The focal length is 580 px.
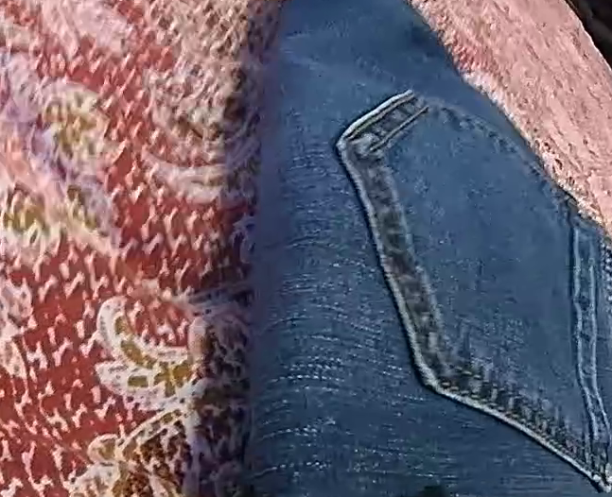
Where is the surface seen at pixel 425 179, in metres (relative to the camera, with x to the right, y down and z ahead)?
(0.034, -0.021, 0.167)

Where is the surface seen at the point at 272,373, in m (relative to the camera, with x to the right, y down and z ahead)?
(-0.007, 0.025, 0.117)

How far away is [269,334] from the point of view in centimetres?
12.3

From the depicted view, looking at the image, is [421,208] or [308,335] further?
[421,208]

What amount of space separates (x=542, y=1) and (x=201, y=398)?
3.853 feet

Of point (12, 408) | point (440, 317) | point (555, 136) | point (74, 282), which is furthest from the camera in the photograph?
point (555, 136)

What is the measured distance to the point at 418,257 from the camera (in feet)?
0.485

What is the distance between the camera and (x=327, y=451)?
109mm

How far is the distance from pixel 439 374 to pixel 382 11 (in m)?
0.150

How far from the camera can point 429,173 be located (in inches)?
6.69

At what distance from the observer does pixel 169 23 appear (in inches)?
7.27

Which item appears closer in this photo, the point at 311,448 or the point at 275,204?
the point at 311,448

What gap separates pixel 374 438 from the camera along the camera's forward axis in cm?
11.5

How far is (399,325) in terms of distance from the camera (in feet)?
0.437

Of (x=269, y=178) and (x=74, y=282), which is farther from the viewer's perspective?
(x=269, y=178)

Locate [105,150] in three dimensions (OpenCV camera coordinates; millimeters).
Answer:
(-51, -26, 142)

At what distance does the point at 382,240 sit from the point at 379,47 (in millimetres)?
93

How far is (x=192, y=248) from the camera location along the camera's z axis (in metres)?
0.145

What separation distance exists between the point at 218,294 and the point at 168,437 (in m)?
0.040

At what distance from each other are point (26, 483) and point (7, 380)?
20mm

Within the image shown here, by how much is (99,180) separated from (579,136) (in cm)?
58.3

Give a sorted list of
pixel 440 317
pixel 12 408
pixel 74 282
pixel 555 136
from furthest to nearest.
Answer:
pixel 555 136 → pixel 440 317 → pixel 74 282 → pixel 12 408

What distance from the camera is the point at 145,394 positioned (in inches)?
4.57
